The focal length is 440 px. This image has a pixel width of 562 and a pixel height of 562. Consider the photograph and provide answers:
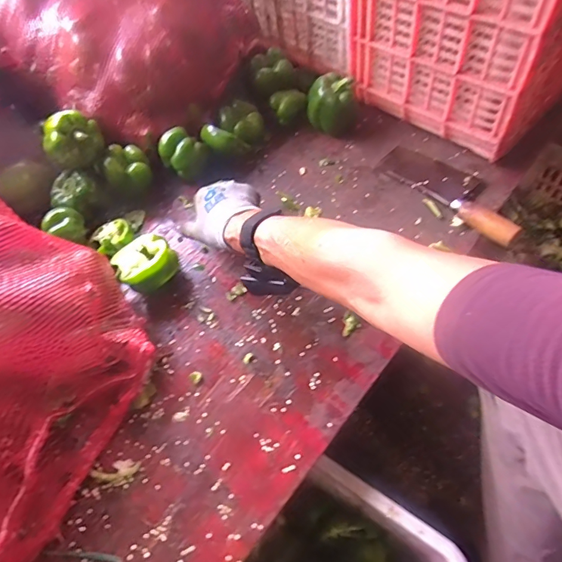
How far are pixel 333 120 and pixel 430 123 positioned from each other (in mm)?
161

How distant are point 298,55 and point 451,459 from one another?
83.0 cm

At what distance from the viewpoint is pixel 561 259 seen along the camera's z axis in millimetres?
762

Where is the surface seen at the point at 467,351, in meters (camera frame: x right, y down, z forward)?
(0.120, 0.045, 0.280)

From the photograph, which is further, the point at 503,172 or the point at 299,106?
the point at 299,106

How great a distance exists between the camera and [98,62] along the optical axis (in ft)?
2.303

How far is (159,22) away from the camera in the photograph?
0.686 meters

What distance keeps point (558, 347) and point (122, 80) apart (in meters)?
0.704

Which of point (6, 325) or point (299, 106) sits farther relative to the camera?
point (299, 106)

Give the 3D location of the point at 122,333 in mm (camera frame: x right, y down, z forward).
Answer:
(-190, 63, 522)

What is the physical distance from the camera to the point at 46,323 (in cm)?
45.9

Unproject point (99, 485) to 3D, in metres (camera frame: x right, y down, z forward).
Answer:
(-0.203, 0.229, 0.490)

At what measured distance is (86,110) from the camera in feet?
2.367

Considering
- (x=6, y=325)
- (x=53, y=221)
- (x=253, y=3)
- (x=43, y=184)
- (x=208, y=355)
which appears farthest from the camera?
(x=253, y=3)

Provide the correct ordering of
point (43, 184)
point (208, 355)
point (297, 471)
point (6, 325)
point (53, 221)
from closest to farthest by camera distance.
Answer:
point (6, 325) → point (297, 471) → point (208, 355) → point (53, 221) → point (43, 184)

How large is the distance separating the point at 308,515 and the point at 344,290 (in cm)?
42.3

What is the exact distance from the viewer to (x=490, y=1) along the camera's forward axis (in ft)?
1.871

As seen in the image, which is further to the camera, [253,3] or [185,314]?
[253,3]

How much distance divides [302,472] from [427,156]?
0.527 metres

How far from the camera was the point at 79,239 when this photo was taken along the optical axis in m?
0.635

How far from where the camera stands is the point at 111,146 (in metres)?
0.705

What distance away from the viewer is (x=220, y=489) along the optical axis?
1.573ft

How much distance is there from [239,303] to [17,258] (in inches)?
10.81
